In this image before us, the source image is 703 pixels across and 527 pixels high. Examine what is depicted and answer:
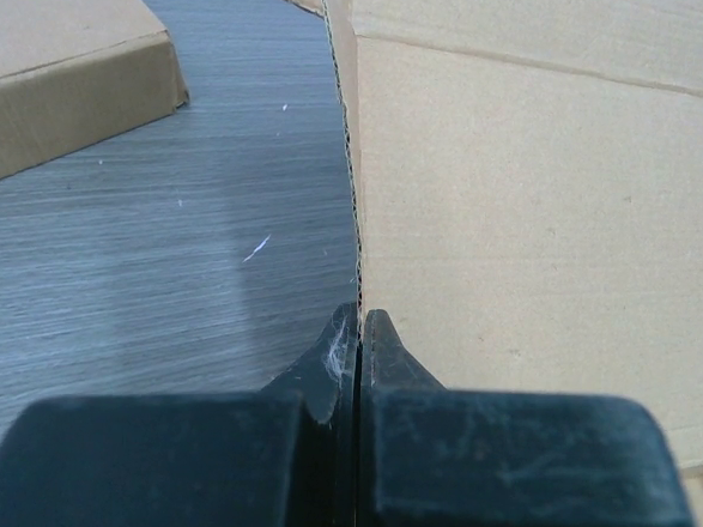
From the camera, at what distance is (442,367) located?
190 millimetres

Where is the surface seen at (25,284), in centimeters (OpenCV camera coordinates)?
(-17.0, 1.1, 24.6)

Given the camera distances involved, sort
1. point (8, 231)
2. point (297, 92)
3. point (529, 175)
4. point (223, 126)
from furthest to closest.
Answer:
point (297, 92), point (223, 126), point (8, 231), point (529, 175)

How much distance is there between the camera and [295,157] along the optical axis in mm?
328

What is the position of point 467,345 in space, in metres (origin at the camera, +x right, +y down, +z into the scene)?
(0.048, 0.034, 0.194)

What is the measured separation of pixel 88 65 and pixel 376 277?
7.74 inches

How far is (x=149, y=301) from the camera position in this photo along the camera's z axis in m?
0.257

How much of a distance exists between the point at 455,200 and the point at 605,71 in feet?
0.416

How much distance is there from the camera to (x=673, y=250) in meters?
0.235

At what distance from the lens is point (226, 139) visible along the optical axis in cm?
32.2

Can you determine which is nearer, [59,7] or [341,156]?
[59,7]

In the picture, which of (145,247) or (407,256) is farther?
(145,247)

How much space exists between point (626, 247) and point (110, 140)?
12.07 inches

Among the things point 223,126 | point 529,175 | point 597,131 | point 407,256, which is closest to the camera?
point 407,256

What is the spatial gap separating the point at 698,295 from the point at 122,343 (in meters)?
0.296

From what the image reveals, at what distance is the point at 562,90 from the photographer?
0.234 meters

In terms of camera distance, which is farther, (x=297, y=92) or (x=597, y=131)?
(x=297, y=92)

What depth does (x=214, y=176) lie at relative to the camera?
1.001 ft

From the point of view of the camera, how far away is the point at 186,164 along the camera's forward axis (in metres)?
0.304

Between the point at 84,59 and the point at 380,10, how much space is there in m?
0.161

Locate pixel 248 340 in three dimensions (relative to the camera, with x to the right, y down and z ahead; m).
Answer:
(-0.056, 0.042, 0.259)

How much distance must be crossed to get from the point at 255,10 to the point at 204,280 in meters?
0.256

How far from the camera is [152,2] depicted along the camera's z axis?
36.9 cm
